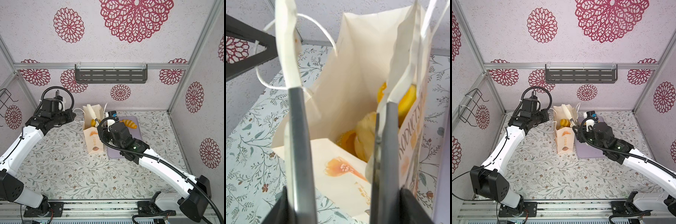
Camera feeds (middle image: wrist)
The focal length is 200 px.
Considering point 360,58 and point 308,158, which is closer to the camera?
point 308,158

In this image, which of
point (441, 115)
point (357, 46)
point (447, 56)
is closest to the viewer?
point (357, 46)

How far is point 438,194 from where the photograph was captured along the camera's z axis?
360 mm

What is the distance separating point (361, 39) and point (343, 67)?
4.9cm

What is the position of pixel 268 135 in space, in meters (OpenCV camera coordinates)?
(-0.193, 0.058, 0.589)

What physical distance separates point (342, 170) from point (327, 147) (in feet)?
0.168

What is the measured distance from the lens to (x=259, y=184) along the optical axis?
0.513 metres

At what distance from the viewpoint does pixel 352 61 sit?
31.2cm

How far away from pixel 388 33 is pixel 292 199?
0.250m

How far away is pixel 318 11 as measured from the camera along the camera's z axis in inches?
26.55

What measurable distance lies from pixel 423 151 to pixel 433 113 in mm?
86

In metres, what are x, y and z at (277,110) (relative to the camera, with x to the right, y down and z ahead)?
(-0.183, -0.009, 0.630)

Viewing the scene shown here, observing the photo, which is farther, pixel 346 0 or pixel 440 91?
pixel 346 0

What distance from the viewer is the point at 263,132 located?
0.600 meters

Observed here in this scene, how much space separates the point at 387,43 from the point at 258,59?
176 millimetres

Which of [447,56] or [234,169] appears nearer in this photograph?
[447,56]

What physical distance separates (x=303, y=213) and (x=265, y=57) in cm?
18.2

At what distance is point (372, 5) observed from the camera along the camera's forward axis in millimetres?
552

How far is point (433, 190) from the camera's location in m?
0.368

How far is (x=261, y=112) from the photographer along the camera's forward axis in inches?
25.65

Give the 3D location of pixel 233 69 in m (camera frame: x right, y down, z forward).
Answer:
(-0.099, -0.039, 0.195)

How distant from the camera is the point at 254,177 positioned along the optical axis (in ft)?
1.733

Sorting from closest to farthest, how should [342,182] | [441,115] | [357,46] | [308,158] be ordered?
[308,158], [342,182], [357,46], [441,115]
